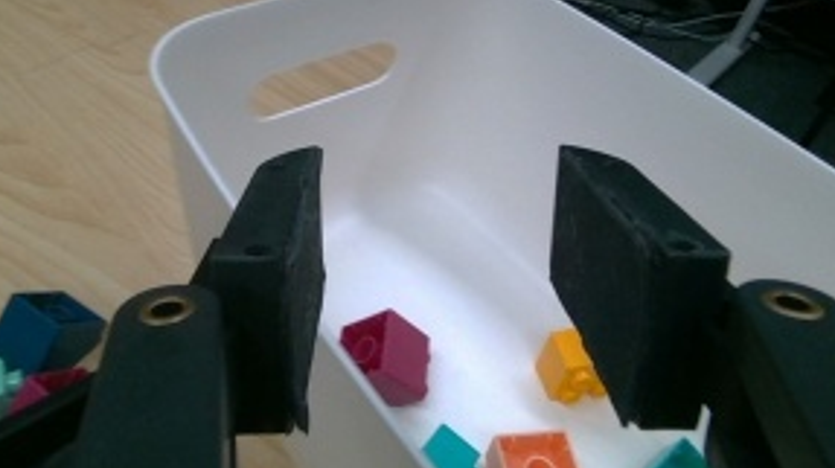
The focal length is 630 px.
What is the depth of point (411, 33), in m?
0.320
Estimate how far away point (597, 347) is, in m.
0.086
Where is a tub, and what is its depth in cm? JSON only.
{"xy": [208, 114], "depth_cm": 26.8}
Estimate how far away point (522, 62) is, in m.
0.313
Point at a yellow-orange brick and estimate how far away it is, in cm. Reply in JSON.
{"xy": [568, 364], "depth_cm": 27.7}
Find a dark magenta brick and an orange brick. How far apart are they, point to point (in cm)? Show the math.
Dark magenta brick: pixel (388, 356), depth ≈ 27.1 cm
Orange brick: pixel (533, 466), depth ≈ 25.0 cm
Difference in the image plane ≈ 6.9 cm
Depth difference = 27.1 − 25.0 = 2.1 cm
Straight-line distance = √(difference in the image plane² + depth difference²) = √(6.9² + 2.1²) = 7.2 cm
